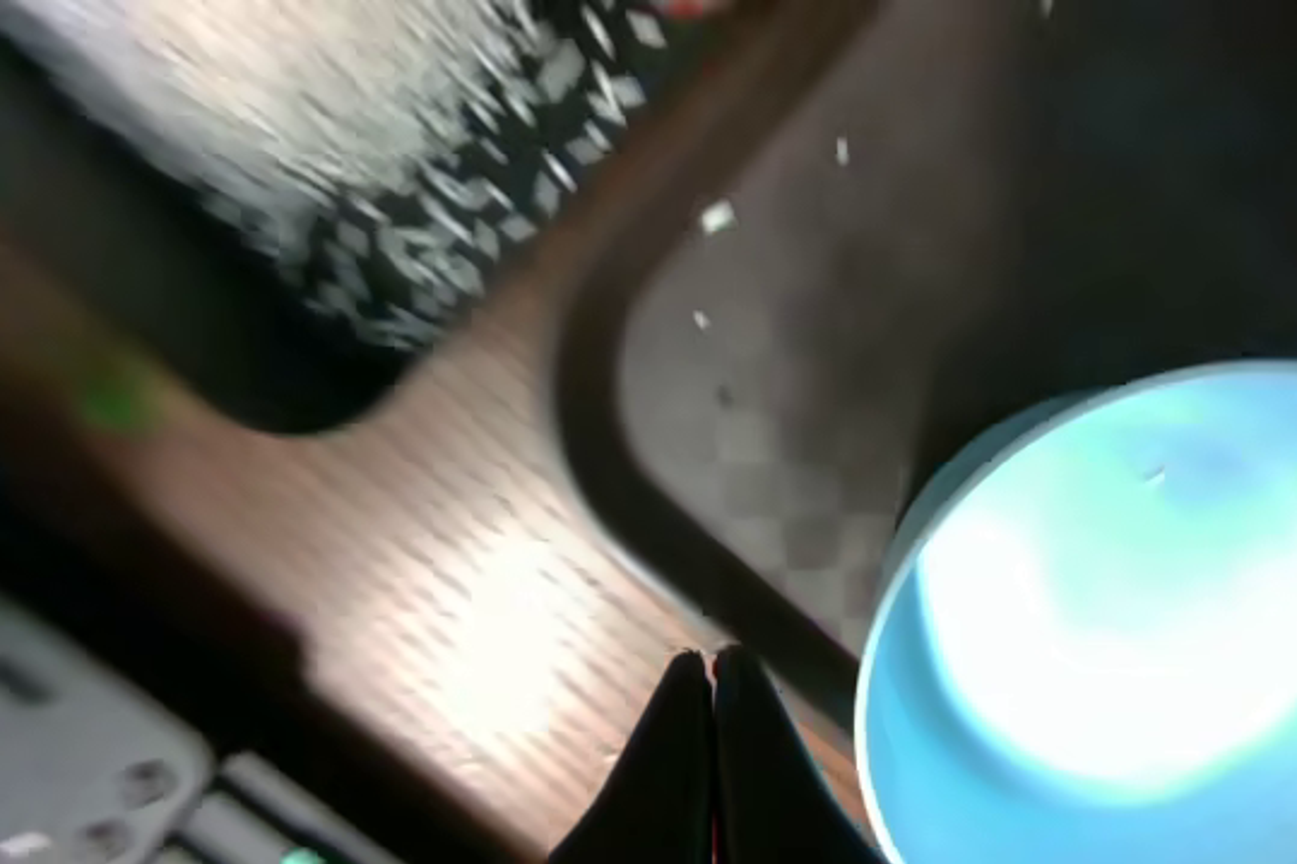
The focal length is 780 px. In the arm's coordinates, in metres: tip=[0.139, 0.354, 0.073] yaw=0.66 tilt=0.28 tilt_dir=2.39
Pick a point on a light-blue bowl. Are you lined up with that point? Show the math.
Light-blue bowl: at (1136, 578)
Going straight down, the gripper lands at: (714, 530)
Gap right in the picture ≈ 0.092 m
Gap up in the picture ≈ -0.008 m
Picture right, in the arm's axes = (cos(yaw), sin(yaw)) = (cos(0.66), sin(0.66)) = (0.790, 0.613)
Picture up, in the arm's axes = (-sin(yaw), cos(yaw)) = (-0.613, 0.790)
Move = gap right * picture right + gap up * picture up = 0.092 * (0.790, 0.613) + (-0.008) * (-0.613, 0.790) = (0.078, 0.050) m
Target = tip + move = (0.139, 0.354) + (0.078, 0.050) = (0.217, 0.404) m
Distance to move = sqrt(0.078^2 + 0.050^2) = 0.093 m
Lined up (within 0.02 m)? 0.093 >= 0.02, so no
